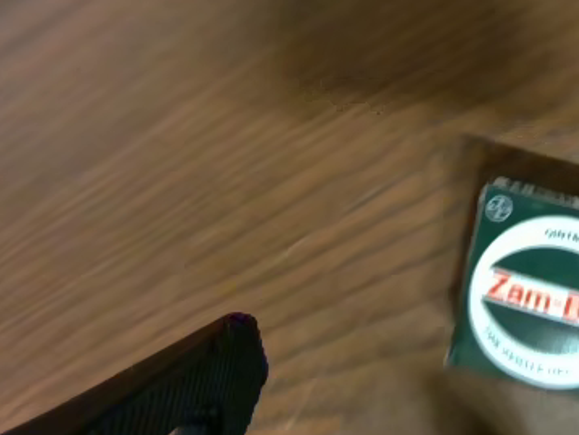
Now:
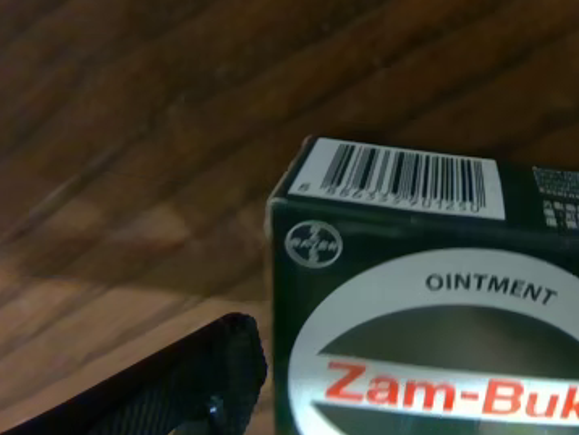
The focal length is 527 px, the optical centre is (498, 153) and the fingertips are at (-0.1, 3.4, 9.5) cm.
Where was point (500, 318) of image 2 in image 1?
[576, 257]
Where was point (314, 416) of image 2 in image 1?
[479, 305]
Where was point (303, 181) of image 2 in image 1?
[497, 184]
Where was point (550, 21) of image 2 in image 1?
out of view
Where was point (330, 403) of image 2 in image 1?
[488, 299]
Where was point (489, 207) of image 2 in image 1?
[575, 205]
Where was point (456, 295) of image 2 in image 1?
[557, 241]
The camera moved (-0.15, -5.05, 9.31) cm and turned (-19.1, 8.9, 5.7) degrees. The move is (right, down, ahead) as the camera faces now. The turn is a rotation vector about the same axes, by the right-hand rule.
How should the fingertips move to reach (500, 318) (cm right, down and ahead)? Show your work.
Match in image 1: (576, 257)
Lens distortion: small
With the camera's turn undone = (576, 257) rotated by (19.1, -8.9, -5.7) degrees = (494, 75)
Shift in y = 75 - 318 = -243 px
Pixels from centre = 75 - 153 = -78 px
Depth = (focal length * move down - pixels from centre * move ahead) / shift = (527 * (-5.05) - (-78) * 9.31) / (-243) = (-2661.35 - (-726.18)) / (-243) = -1935.17 / (-243) = 8.0 cm
Right of the camera = (x - centre x) * depth / focal length = (500 - 498) * 8.0 / 527 = 0.0 cm
Down from the camera = (y - centre y) * depth / focal length = (318 - 153) * 8.0 / 527 = 2.5 cm
From the fingertips = (right, down, depth) - fingertips = (0.0, 2.5, 8.0) - (-0.1, 3.4, 9.5) = (0.1, -0.9, -1.5) cm
Would closing now pinch that exact spot? maybe
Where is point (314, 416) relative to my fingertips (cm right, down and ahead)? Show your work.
Match in image 1: (479, 305)
Lens distortion: small
With the camera's turn undone = (479, 305) rotated by (19.1, -8.9, -5.7) degrees = (404, 131)
Shift in y = 131 - 416 = -285 px
Pixels from centre = 131 - 153 = -22 px
Depth = (focal length * move down - pixels from centre * move ahead) / shift = (527 * (-5.05) - (-22) * 9.31) / (-285) = (-2661.35 - (-204.82)) / (-285) = -2456.53 / (-285) = 8.6 cm
Right of the camera = (x - centre x) * depth / focal length = (314 - 498) * 8.6 / 527 = -3.0 cm
Down from the camera = (y - centre y) * depth / focal length = (416 - 153) * 8.6 / 527 = 4.3 cm
From the fingertips = (right, down, depth) - fingertips = (-3.0, 4.3, 8.6) - (-0.1, 3.4, 9.5) = (-2.9, 0.9, -0.9) cm
Would closing now pinch that exact spot? maybe
